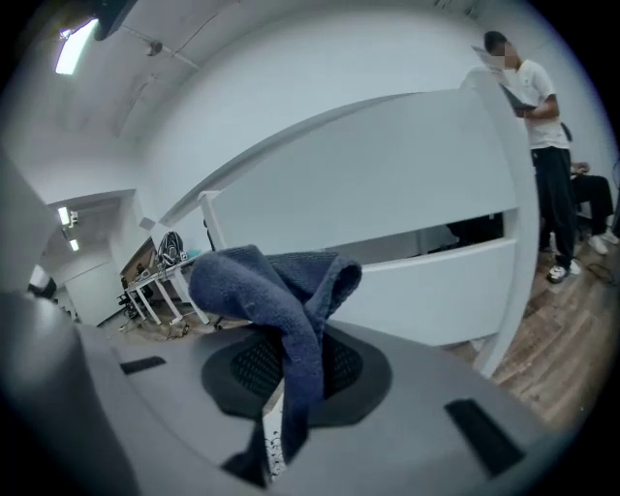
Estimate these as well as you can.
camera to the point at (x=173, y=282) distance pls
204.9 centimeters

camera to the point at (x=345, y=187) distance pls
9.8 centimeters

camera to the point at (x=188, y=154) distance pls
121.1 centimeters

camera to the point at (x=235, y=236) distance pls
15.7 centimeters

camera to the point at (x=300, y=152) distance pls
10.4 centimeters

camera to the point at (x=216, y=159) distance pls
117.7 centimeters

